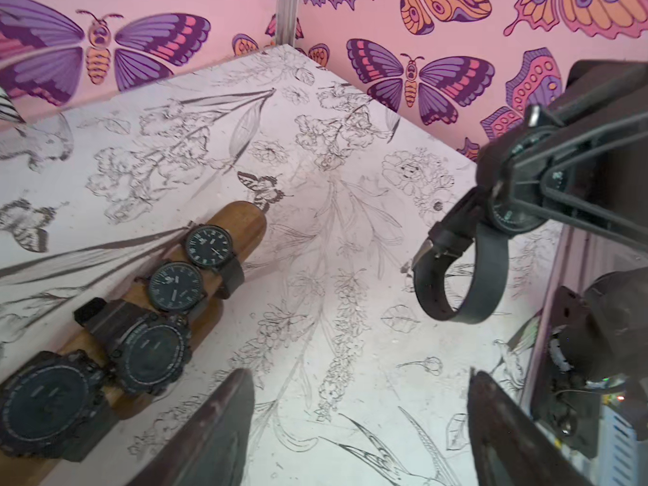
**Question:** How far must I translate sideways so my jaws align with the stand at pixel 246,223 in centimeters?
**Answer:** 11.9 centimetres left

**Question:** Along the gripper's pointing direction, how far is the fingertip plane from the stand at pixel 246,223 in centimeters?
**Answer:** 22.6 centimetres

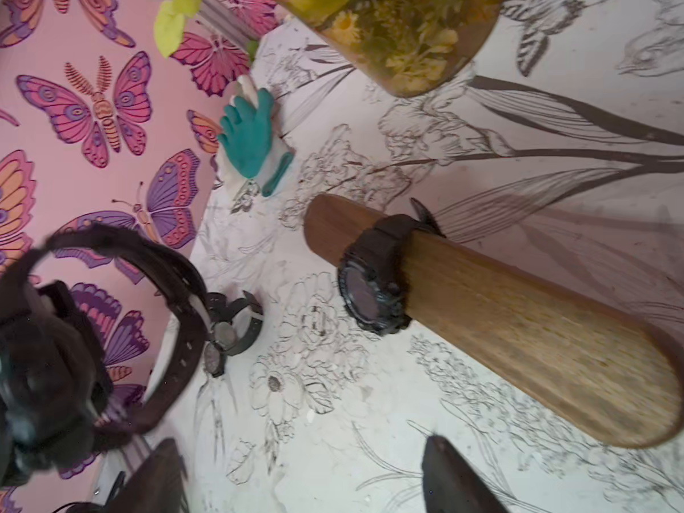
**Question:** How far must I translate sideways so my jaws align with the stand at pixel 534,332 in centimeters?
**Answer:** 11.0 centimetres right

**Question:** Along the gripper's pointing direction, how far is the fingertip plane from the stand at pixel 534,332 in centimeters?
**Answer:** 8.4 centimetres

